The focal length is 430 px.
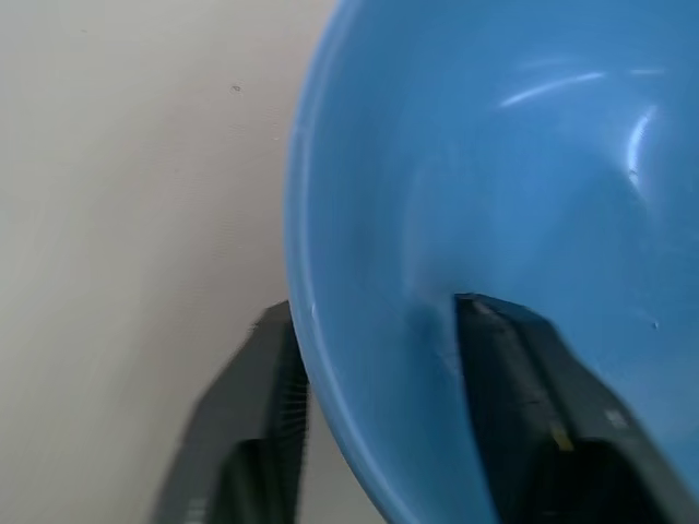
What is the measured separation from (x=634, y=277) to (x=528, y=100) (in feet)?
0.174

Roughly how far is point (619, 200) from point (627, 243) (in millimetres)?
12

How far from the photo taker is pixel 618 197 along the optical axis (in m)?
0.112

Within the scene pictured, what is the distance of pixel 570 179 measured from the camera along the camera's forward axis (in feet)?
0.364

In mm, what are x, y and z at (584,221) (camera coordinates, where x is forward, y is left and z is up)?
(111, -62, 11)

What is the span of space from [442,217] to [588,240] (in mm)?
41

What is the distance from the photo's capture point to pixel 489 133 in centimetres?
10.5

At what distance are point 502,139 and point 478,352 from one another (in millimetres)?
57

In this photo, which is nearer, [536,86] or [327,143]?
[327,143]

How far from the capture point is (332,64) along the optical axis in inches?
2.47

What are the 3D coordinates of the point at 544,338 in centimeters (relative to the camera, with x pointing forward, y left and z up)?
(7.1, -3.3, -1.3)

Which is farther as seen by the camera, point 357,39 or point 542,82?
point 542,82

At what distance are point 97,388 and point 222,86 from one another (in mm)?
78

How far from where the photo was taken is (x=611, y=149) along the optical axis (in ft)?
0.368

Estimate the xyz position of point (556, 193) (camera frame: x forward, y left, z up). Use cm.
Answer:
(11.0, -5.5, 1.8)

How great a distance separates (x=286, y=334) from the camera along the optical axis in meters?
0.068

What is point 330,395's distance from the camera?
0.064 meters

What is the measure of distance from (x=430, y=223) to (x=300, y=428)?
5.5 cm

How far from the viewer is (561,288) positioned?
0.356ft

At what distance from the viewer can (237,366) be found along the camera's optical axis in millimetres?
66

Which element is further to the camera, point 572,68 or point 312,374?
point 572,68
